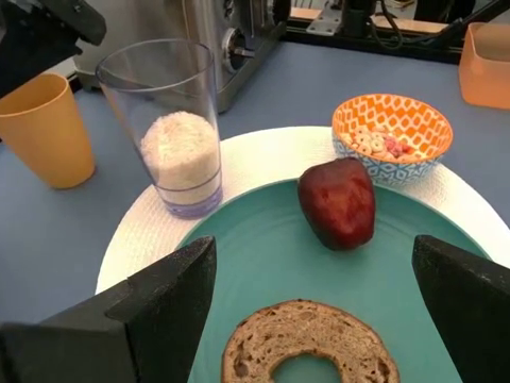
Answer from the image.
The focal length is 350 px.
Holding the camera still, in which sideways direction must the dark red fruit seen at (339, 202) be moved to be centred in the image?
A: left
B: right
A
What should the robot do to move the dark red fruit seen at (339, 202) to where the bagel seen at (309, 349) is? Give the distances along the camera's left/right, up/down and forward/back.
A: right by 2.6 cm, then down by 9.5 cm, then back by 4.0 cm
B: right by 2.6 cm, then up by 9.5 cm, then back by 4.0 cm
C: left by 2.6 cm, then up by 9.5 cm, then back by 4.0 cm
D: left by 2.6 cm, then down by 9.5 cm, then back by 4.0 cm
D
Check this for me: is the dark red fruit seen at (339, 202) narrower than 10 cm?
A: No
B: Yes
B
